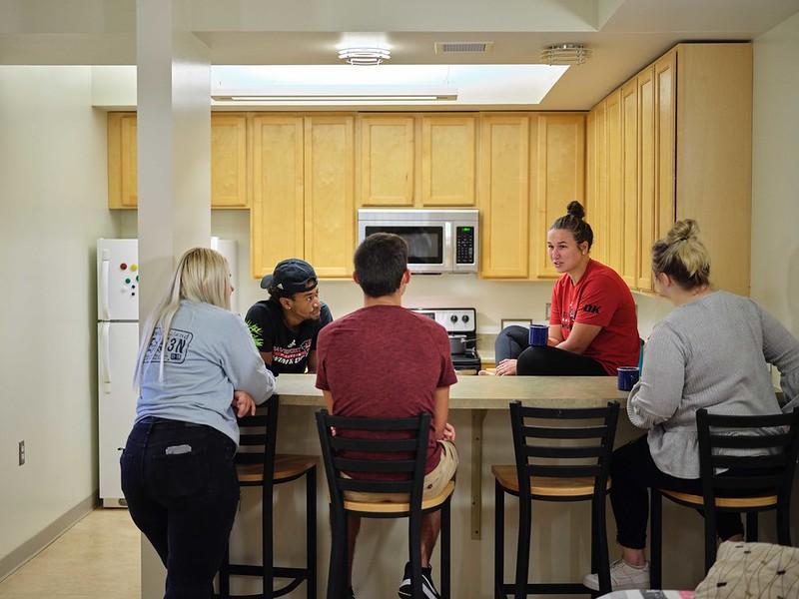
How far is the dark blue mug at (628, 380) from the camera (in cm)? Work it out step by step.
Edges: (628, 366), (628, 391)
Physical size ≈ 8.6 cm
Size in pixels = 391 - 366 = 25 px
Focal length ≈ 830 px
Distance = focal length × physical size / size in pixels = 830 × 8.6 / 25 = 285.5 cm
